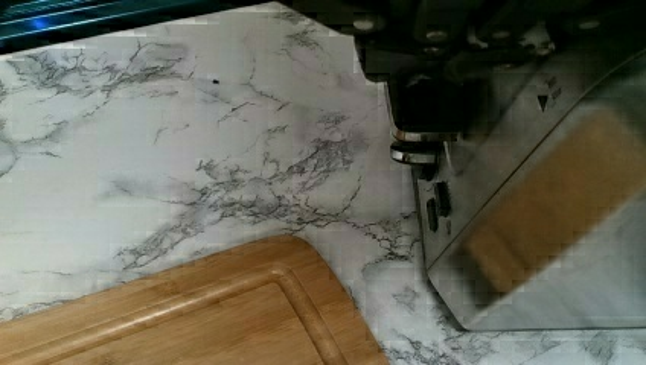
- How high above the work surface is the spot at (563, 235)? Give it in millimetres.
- Its height is 116 mm.
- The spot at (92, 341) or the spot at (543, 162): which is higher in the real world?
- It's the spot at (543, 162).
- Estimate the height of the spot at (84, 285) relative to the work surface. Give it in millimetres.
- It's 0 mm up.
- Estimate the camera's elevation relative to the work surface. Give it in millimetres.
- It's 239 mm up.
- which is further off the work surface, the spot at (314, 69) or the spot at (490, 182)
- It's the spot at (490, 182).
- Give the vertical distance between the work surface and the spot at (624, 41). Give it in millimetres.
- Its height is 170 mm.
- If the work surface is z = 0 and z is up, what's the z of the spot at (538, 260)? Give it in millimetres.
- It's 99 mm up.
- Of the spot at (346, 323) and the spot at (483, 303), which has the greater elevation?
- It's the spot at (483, 303).
